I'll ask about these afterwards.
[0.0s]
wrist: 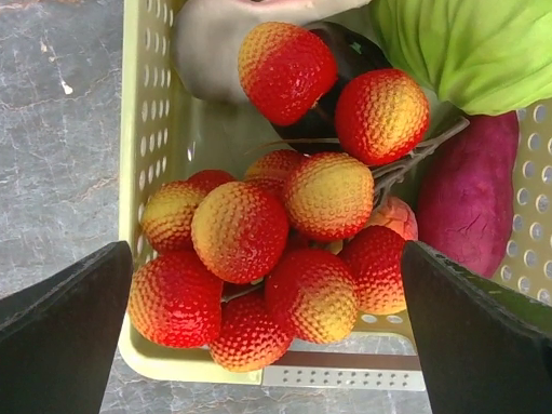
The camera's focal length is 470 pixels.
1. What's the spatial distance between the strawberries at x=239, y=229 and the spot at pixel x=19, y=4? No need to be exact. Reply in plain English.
The distance of the strawberries at x=239, y=229 from the spot at pixel x=19, y=4 is about 19 centimetres.
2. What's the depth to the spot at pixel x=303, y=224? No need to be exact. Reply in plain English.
The spot at pixel x=303, y=224 has a depth from the camera of 18 centimetres.
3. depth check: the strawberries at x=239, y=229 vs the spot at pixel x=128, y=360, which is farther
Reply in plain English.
Of the strawberries at x=239, y=229 and the spot at pixel x=128, y=360, the more distant from the viewpoint is the spot at pixel x=128, y=360.
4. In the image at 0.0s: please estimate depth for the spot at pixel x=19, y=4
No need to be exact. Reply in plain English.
The camera is separated from the spot at pixel x=19, y=4 by 24 centimetres.
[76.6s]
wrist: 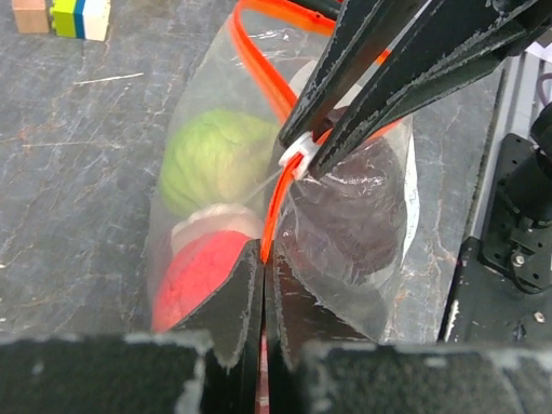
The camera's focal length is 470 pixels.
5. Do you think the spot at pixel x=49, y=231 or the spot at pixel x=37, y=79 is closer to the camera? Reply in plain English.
The nearer to the camera, of the spot at pixel x=49, y=231 and the spot at pixel x=37, y=79, is the spot at pixel x=49, y=231.
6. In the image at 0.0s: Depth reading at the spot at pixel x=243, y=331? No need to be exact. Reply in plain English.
The z-distance from the camera to the spot at pixel x=243, y=331 is 19 centimetres.
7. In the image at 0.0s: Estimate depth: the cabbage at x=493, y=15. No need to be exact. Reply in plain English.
The estimated depth of the cabbage at x=493, y=15 from the camera is 17 centimetres.
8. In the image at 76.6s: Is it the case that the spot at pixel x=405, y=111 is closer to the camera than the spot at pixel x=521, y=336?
Yes.
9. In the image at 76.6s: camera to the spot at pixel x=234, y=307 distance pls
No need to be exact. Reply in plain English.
From the lens, the spot at pixel x=234, y=307 is about 9 centimetres away.
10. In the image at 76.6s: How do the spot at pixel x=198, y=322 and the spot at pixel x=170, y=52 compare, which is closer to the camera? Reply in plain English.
Weighing the spot at pixel x=198, y=322 against the spot at pixel x=170, y=52 for camera distance, the nearer is the spot at pixel x=198, y=322.
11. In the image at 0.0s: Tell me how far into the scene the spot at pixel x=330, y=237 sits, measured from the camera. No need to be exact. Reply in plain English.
The range from the camera to the spot at pixel x=330, y=237 is 19 centimetres.
